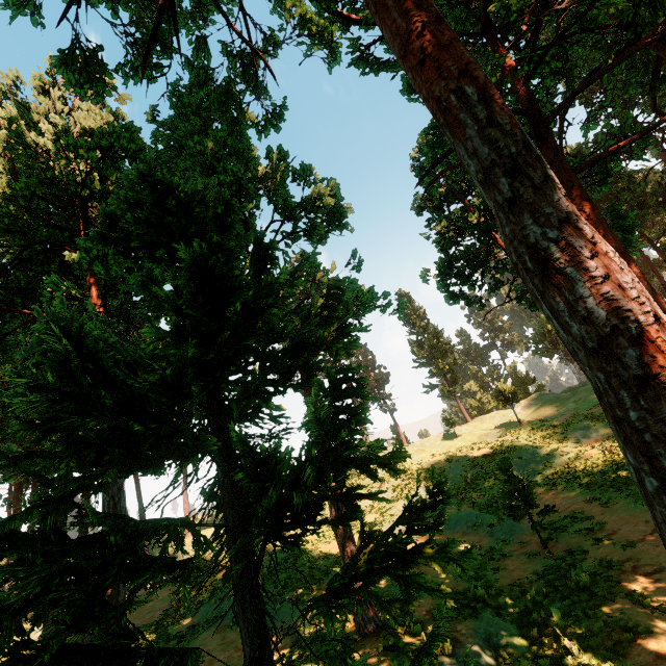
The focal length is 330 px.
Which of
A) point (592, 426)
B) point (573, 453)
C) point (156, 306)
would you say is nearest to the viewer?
point (156, 306)

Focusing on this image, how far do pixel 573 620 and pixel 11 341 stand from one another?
73.6ft

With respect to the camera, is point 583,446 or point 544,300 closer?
point 544,300

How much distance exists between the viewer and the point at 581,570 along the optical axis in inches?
439

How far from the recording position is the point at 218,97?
10.1m

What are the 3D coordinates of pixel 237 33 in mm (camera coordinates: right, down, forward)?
(-2886, -9069, 10094)

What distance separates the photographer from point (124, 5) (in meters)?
9.25

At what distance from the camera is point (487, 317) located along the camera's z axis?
68.2 meters

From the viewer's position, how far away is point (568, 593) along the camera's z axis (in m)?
10.1

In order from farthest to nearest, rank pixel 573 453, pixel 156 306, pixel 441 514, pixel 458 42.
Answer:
pixel 573 453 → pixel 156 306 → pixel 441 514 → pixel 458 42

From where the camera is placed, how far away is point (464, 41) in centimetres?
1033

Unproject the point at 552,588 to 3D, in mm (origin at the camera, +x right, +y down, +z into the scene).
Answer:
(6943, 8097, 10555)

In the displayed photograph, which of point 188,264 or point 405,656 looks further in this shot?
point 405,656

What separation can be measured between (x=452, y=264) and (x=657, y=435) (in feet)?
58.1

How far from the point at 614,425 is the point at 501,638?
9.67 metres

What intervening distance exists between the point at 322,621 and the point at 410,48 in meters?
15.6

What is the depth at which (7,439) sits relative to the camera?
59.1 ft

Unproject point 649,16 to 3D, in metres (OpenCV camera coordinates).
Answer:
(6.90, -6.90, 7.25)

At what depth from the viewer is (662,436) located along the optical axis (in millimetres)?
2758

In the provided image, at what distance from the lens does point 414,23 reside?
13.7 ft

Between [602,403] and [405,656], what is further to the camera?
[405,656]

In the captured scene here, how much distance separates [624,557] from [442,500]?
1047 centimetres

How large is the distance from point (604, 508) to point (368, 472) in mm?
17082
